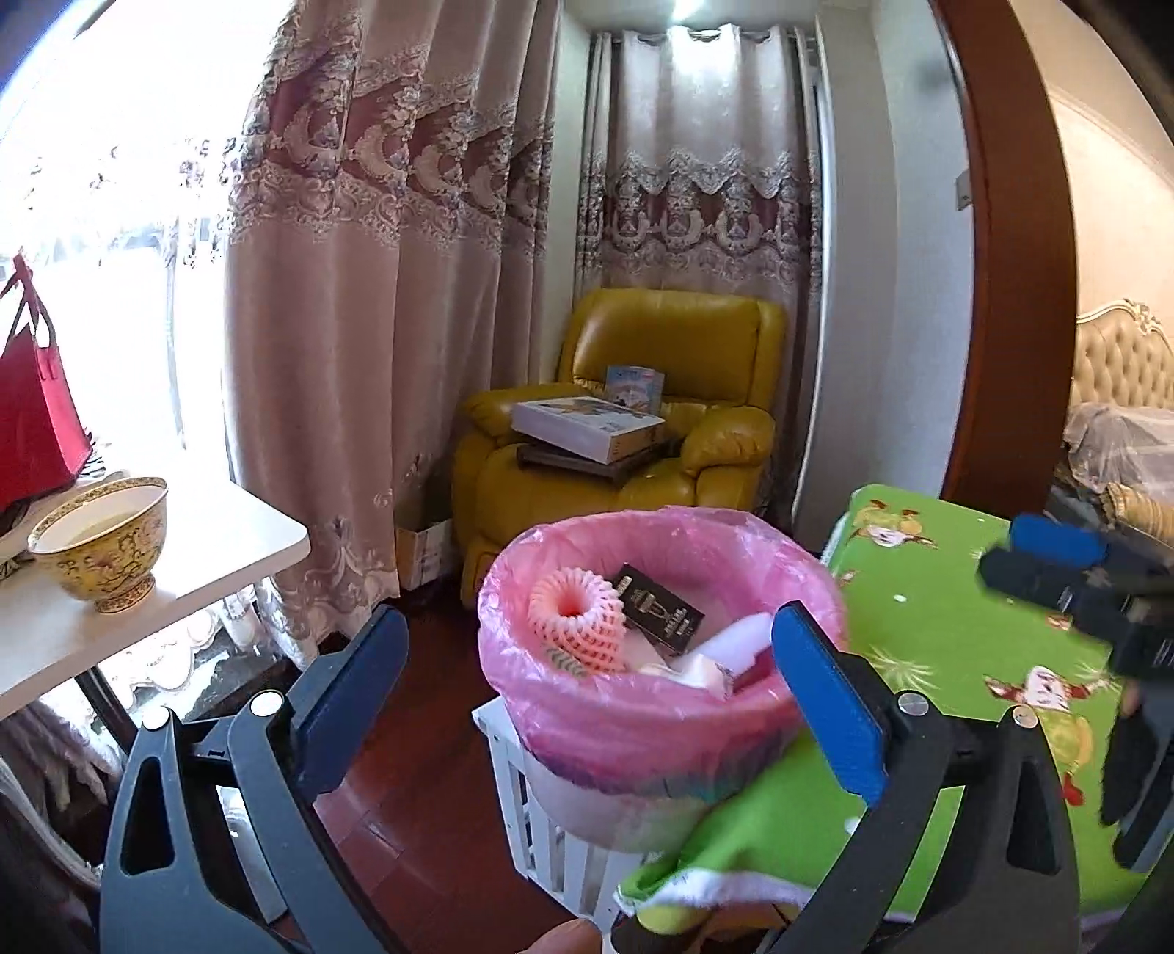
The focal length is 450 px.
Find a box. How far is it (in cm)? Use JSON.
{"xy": [593, 428], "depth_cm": 107.4}
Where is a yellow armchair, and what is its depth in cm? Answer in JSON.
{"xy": [715, 349], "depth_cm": 151.1}
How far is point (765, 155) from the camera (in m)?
1.403
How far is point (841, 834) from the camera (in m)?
0.143
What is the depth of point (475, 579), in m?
1.236
